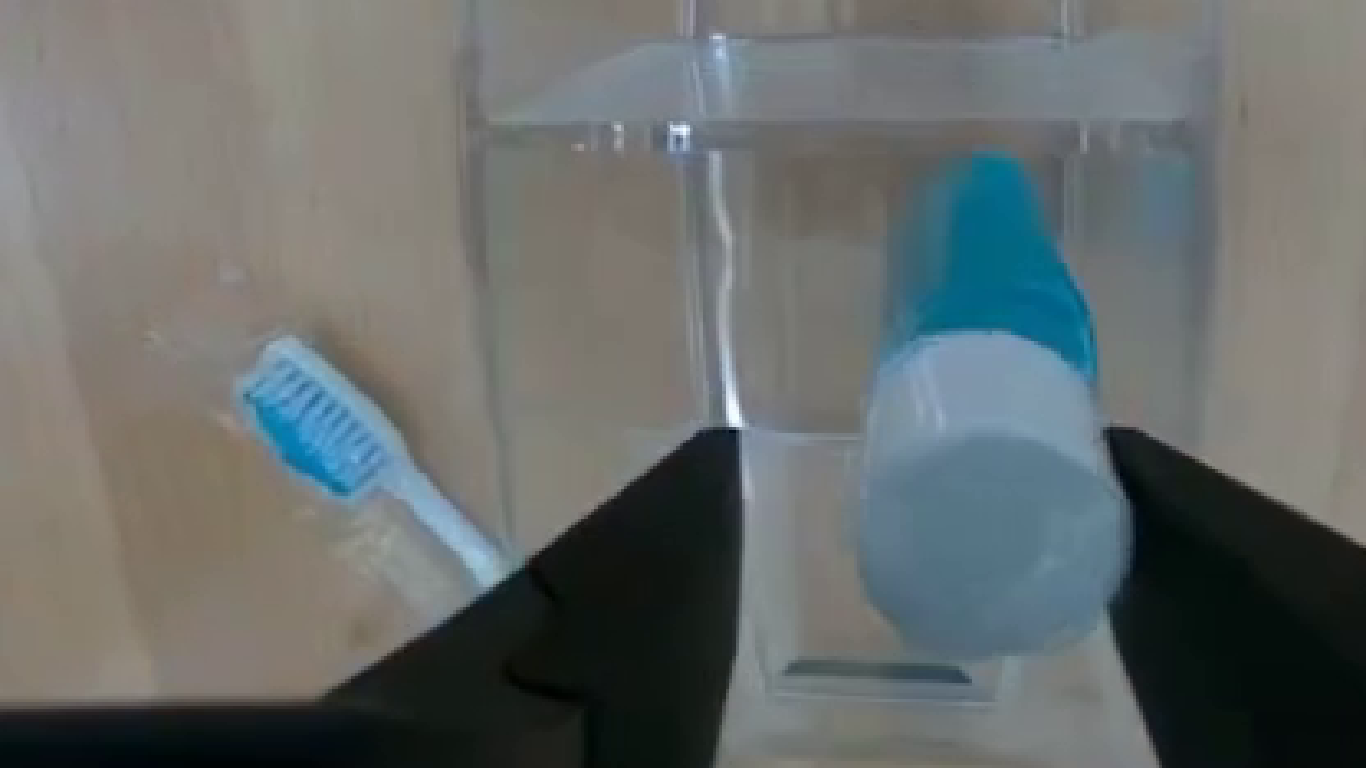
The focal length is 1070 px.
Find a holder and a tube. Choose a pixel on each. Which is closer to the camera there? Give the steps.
Holder: pixel (835, 241), depth ≈ 17.9 cm
Tube: pixel (990, 415), depth ≈ 8.6 cm
Compare the depths: 8.6 < 17.9
Answer: tube
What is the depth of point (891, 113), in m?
0.172
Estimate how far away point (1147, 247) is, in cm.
17.4
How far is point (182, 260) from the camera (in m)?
0.194
